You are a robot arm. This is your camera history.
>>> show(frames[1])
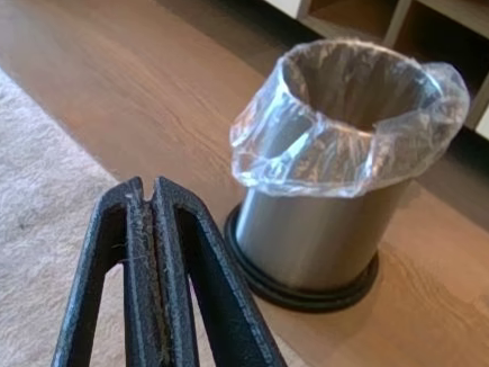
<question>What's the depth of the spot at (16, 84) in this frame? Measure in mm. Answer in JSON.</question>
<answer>{"answer_mm": 1337}</answer>
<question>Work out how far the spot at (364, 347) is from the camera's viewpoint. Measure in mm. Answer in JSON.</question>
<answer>{"answer_mm": 1048}</answer>
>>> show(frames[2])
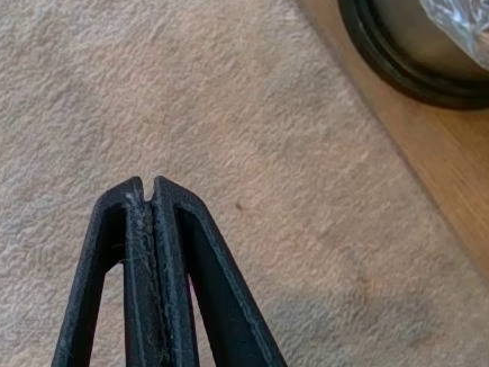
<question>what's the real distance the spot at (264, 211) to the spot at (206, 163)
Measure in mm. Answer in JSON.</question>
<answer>{"answer_mm": 67}</answer>
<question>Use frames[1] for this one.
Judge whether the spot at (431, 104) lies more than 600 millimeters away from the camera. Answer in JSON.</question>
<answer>{"answer": true}</answer>
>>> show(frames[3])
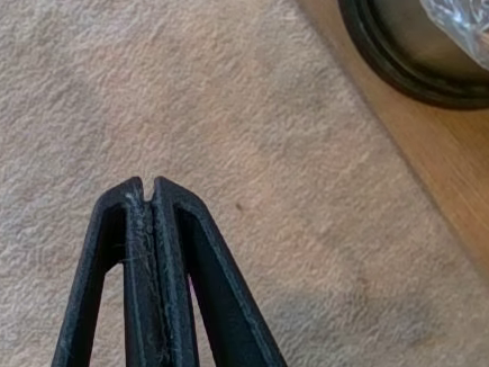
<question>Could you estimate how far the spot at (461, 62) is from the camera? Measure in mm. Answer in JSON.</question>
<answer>{"answer_mm": 683}</answer>
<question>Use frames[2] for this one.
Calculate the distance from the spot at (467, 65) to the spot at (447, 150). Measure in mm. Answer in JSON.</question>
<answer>{"answer_mm": 79}</answer>
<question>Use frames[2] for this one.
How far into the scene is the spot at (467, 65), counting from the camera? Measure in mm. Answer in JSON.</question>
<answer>{"answer_mm": 689}</answer>
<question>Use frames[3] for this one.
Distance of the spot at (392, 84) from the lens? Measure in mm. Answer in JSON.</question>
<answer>{"answer_mm": 715}</answer>
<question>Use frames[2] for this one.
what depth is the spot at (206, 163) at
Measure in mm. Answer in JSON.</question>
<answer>{"answer_mm": 672}</answer>
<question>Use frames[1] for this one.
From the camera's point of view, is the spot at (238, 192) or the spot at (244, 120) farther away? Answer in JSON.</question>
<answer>{"answer": "spot at (238, 192)"}</answer>
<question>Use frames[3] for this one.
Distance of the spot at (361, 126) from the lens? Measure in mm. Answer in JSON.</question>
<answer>{"answer_mm": 707}</answer>
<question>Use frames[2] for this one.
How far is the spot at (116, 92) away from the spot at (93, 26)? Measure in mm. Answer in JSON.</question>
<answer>{"answer_mm": 62}</answer>
